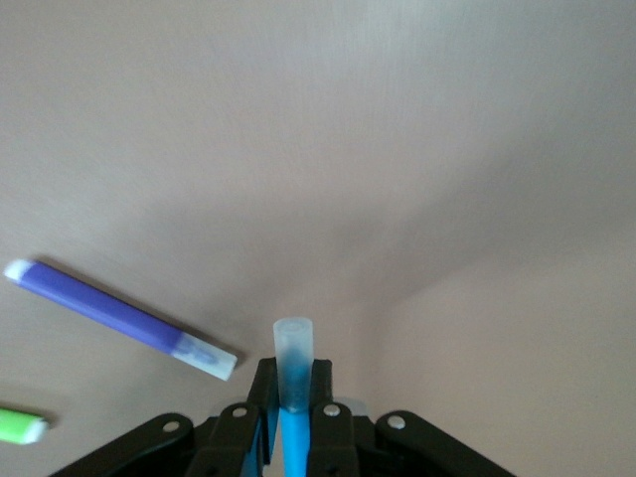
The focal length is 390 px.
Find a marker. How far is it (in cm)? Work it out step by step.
Location: (36, 277)
Endpoints: (9, 264), (233, 368)
Size in pixels = √((233 - 9)² + (368 - 264)²) = 247 px
Actual size ≈ 13.9 cm
Depth = focal length × actual size / size in pixels = 390 × 13.9 / 247 = 21.9 cm
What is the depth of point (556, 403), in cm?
25.2
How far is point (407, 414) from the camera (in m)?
0.111
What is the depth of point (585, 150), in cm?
20.6
